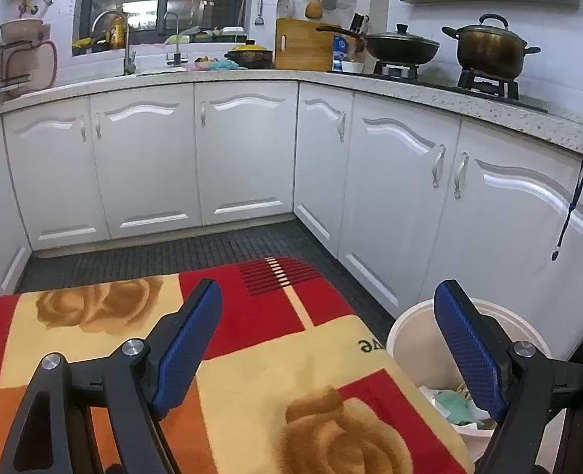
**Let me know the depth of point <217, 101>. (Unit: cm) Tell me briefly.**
Along the camera's viewing axis, point <217, 101> is 121 centimetres out.

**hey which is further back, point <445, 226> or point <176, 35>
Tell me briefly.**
For point <445, 226> versus point <176, 35>, the deeper object is point <176, 35>.

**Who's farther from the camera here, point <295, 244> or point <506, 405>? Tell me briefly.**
Comparing point <295, 244> with point <506, 405>, the object at greater depth is point <295, 244>.

